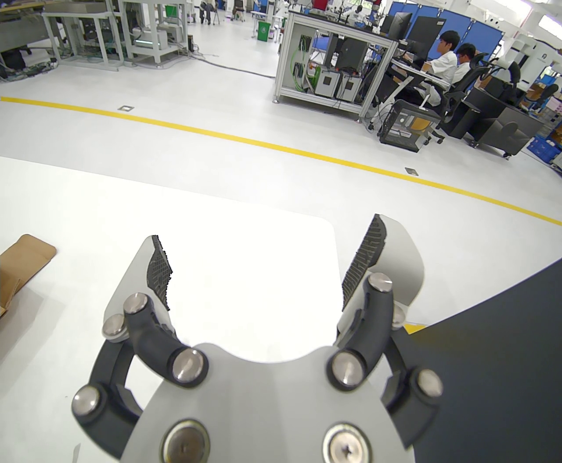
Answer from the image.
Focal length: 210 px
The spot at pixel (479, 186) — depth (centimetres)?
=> 211.5 centimetres.
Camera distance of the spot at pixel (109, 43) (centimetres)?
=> 293.9 centimetres.
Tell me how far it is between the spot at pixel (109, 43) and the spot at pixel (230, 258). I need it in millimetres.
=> 4480 millimetres.
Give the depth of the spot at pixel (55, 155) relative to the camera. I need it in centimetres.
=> 150.3 centimetres.
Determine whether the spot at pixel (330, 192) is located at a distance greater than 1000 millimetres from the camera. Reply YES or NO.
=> YES.
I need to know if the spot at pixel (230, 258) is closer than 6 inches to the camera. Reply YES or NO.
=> NO.
